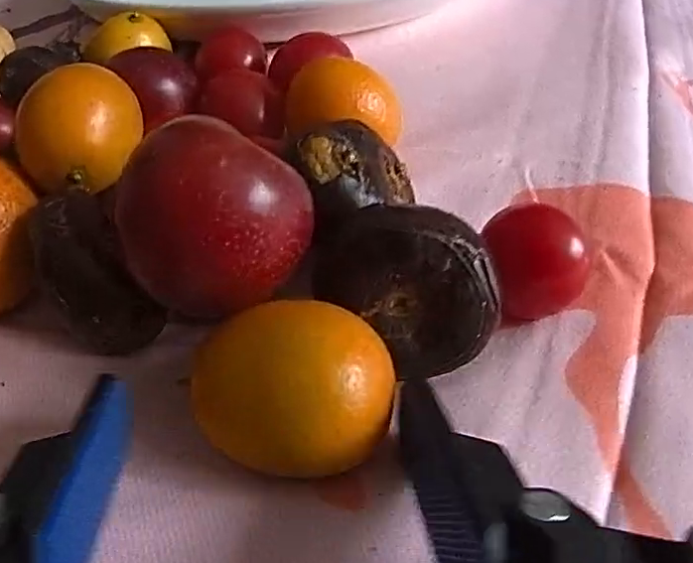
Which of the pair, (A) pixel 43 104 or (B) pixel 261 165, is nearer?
(B) pixel 261 165

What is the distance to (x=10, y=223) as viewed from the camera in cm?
13.8

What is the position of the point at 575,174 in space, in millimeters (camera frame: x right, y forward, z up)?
(78, 194, 34)

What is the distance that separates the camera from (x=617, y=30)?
0.26 metres

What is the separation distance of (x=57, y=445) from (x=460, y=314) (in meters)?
0.08

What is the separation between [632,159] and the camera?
0.20 metres

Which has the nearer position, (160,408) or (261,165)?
(261,165)

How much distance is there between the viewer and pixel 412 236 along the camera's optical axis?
0.13 meters

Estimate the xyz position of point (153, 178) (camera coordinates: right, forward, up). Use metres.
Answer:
(-0.036, 0.111, 0.019)

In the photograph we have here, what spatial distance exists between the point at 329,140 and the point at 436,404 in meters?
0.07

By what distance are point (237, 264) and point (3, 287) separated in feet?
0.24

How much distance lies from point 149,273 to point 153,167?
0.069 ft

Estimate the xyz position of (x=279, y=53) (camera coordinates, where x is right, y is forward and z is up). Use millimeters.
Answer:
(-23, 209, 82)

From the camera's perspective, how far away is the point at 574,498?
116 mm

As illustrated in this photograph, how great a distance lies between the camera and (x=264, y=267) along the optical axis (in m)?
0.12

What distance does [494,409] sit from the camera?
0.437ft

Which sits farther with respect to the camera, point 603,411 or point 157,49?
point 157,49

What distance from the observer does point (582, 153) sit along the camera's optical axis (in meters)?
0.20

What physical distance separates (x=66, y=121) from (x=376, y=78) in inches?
3.72

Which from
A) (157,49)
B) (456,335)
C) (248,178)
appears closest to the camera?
(248,178)

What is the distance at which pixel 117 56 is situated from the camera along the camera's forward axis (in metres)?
0.19

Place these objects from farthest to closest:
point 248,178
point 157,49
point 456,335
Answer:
point 157,49, point 456,335, point 248,178

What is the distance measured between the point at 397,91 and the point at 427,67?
0.02 m
